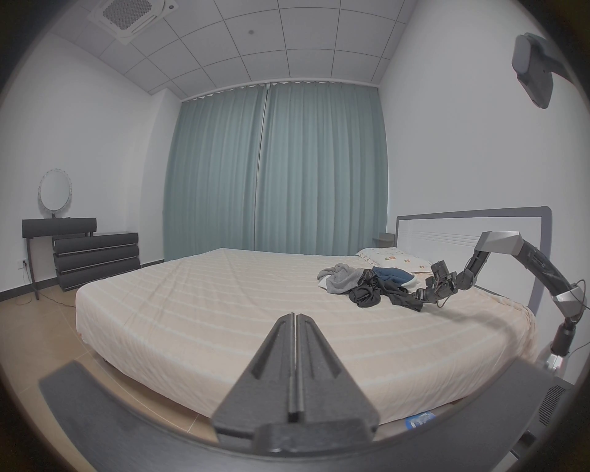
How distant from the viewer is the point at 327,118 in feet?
5.999

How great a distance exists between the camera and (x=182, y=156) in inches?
80.03

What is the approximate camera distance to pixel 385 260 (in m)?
1.058

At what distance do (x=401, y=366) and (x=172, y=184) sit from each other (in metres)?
3.030

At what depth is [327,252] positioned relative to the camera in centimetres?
194.7

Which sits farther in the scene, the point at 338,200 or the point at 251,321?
the point at 338,200

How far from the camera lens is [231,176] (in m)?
1.986

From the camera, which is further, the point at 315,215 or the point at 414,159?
the point at 315,215

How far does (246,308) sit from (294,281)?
361mm

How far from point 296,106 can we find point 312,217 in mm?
1602

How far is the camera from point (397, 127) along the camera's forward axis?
144.9 centimetres

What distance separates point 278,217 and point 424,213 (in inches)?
61.37

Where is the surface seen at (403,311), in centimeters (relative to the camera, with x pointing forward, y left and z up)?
(50.5, -42.5, -29.2)

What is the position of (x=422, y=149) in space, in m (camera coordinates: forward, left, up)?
(1.088, -1.164, 0.784)

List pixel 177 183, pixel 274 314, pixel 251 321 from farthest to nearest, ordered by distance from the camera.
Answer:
1. pixel 177 183
2. pixel 274 314
3. pixel 251 321

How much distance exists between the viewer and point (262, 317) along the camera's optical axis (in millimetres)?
488

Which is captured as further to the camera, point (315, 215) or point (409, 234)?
point (315, 215)

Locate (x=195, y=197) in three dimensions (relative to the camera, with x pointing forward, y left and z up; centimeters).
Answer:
(205.1, 142.8, 55.2)

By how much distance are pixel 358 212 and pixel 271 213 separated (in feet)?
3.547

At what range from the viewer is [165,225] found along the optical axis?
6.978ft

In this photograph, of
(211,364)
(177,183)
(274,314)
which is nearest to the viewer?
(211,364)

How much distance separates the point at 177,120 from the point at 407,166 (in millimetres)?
3538

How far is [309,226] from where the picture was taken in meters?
1.945
